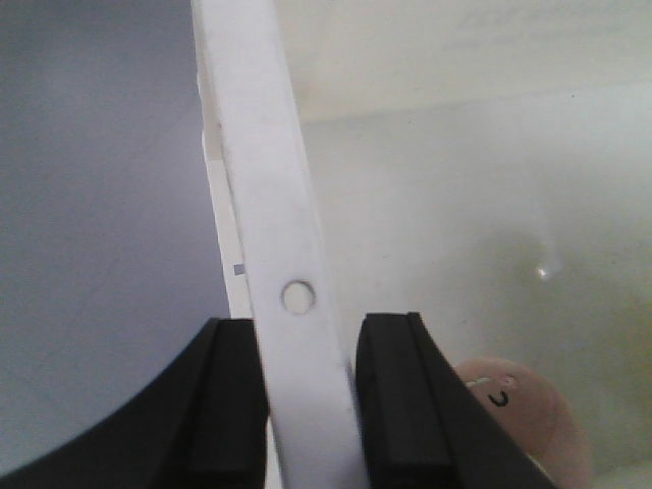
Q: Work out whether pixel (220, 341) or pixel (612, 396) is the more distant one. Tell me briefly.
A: Pixel (612, 396) lies farther out.
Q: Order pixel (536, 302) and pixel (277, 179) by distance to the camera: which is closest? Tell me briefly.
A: Pixel (277, 179) is the nearer one.
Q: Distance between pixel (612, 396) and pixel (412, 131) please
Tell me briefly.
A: It's about 8.5 inches.
